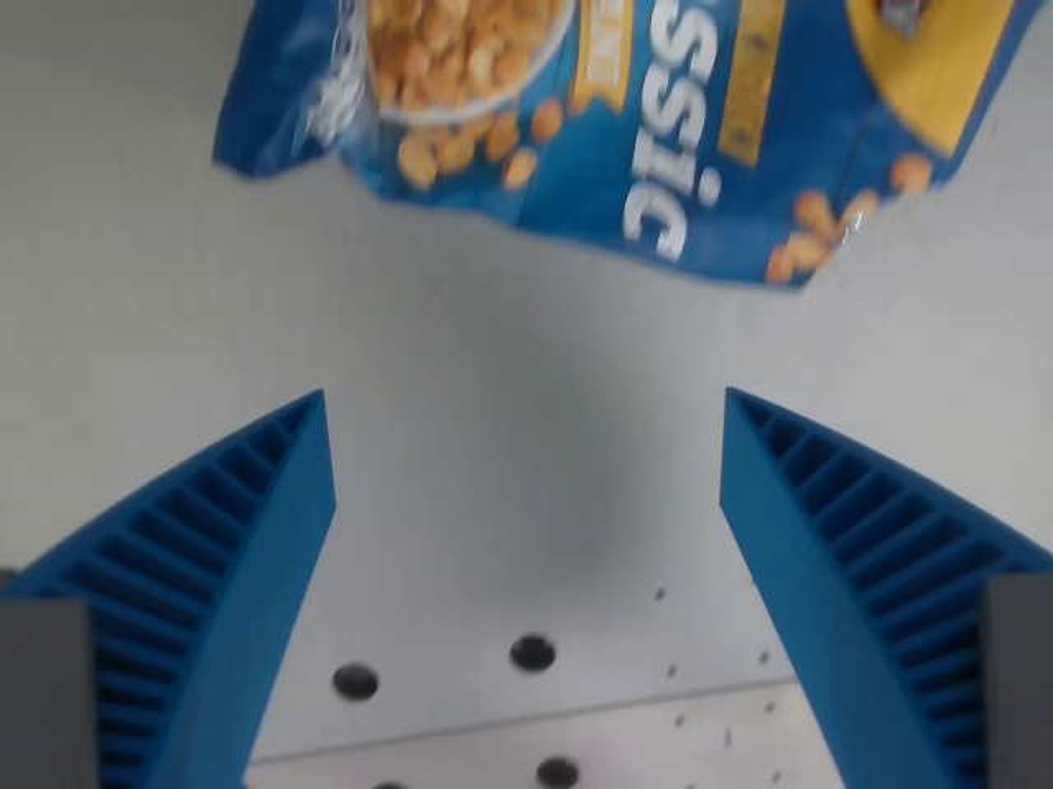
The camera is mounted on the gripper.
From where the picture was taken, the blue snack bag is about 28.4 cm away.
